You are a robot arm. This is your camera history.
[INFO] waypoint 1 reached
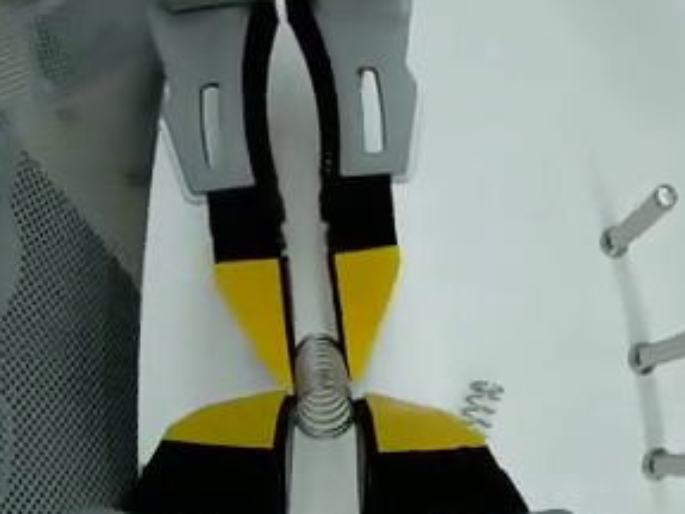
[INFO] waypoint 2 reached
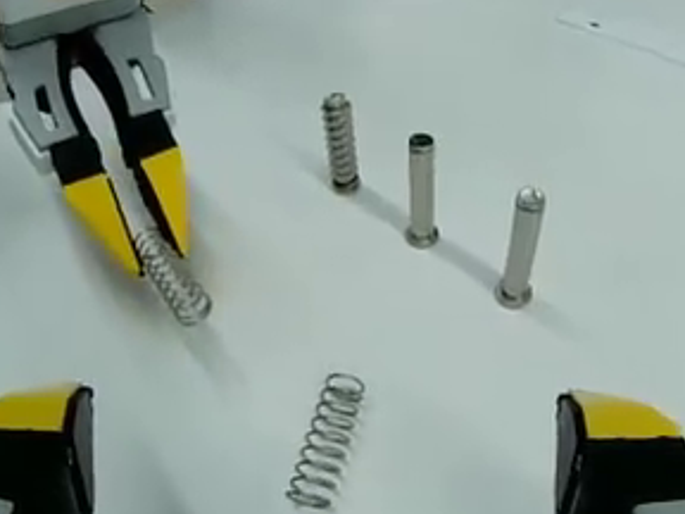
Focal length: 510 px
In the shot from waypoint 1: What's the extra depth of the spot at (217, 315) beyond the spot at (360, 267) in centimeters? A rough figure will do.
8 cm

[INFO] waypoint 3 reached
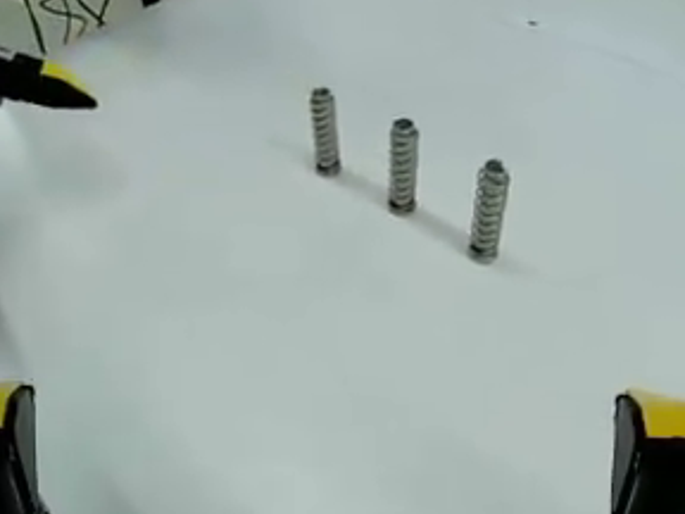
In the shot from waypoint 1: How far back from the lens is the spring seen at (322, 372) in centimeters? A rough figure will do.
15 cm

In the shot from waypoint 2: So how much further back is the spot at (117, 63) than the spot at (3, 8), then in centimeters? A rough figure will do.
5 cm

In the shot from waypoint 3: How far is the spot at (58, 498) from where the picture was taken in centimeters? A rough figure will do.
18 cm

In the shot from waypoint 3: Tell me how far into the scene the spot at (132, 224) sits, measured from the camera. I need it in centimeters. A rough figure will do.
30 cm

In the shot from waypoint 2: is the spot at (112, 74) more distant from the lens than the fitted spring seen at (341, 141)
no

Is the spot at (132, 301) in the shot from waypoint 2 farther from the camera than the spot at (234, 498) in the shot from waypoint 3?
yes

